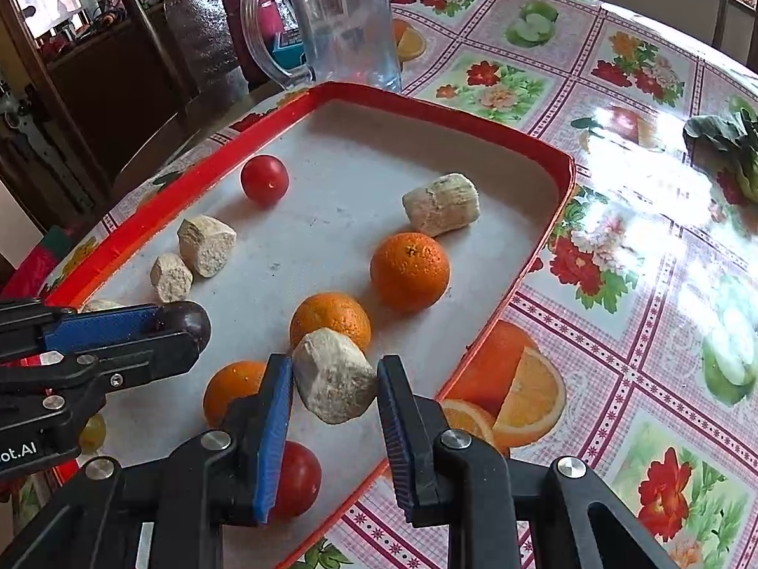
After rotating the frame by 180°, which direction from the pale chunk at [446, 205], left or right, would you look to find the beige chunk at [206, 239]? right
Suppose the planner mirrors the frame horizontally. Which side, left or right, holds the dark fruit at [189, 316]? right
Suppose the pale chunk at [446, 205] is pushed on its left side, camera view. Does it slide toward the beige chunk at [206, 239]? no
